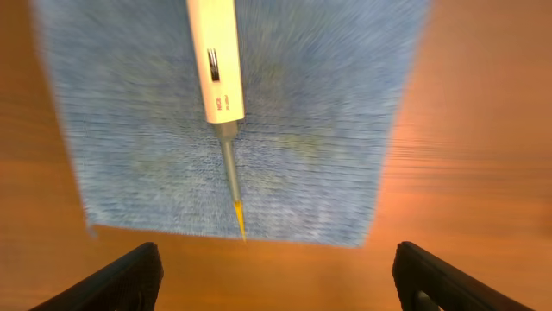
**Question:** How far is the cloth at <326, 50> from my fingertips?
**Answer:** 0.183 m away.

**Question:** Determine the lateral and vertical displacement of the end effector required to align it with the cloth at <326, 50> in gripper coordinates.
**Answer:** Move 0.034 m right and 0.050 m up.

